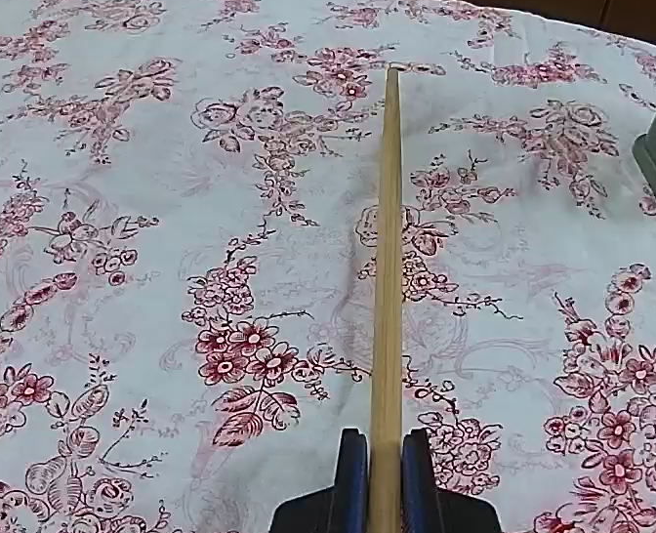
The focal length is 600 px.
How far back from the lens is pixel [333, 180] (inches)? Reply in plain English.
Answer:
Pixel [333, 180] sits about 7.6 inches away.
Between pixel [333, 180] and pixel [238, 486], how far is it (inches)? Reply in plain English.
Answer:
I'd say 4.1 inches.
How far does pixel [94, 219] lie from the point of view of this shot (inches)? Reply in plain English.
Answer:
Around 6.9 inches.
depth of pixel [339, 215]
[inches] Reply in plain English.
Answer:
It's 7.1 inches away.
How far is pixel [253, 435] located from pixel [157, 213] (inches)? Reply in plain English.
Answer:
About 3.1 inches, straight-line.
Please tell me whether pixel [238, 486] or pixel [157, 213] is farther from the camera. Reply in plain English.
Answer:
Pixel [157, 213] is the farther one.
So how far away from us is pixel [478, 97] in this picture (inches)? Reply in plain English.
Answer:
The depth is 9.2 inches.
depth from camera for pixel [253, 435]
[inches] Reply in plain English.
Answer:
That's 5.2 inches.
